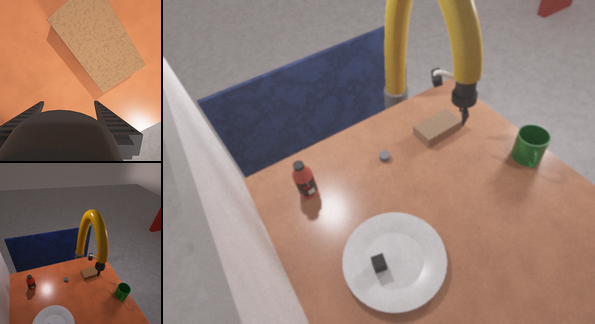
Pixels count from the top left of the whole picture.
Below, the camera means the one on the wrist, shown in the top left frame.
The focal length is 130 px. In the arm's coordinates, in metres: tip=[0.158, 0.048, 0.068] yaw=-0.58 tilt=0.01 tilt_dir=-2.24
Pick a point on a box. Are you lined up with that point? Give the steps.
Box: at (97, 41)
Where the gripper would land: (72, 77)
Error right in the picture ≈ 0.039 m
Error up in the picture ≈ 0.066 m
Picture right, in the arm's axes = (cos(yaw), sin(yaw)) = (cos(-0.58), sin(-0.58)) = (0.836, -0.548)
Picture up, in the arm's axes = (-sin(yaw), cos(yaw)) = (0.548, 0.836)
Move = error right × picture right + error up × picture up = 0.039 × (0.836, -0.548) + 0.066 × (0.548, 0.836) = (0.069, 0.034) m
Goal = tip + move = (0.158, 0.048) + (0.069, 0.034) = (0.227, 0.082) m
Distance to move = √(0.069² + 0.034²) = 0.077 m
Lined up (within 0.02 m)? 0.077 ≥ 0.02, so no
